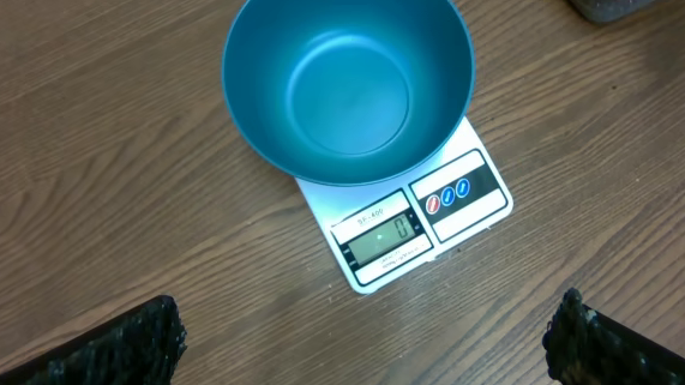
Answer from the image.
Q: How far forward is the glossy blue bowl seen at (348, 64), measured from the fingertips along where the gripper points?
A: roughly 0.27m
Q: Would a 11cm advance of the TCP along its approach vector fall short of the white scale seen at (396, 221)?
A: yes
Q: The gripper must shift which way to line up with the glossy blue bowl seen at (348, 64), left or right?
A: left
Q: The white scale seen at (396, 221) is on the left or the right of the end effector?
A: right
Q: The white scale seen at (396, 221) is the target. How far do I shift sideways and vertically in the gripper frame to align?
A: right: 0.02m, down: 0.10m
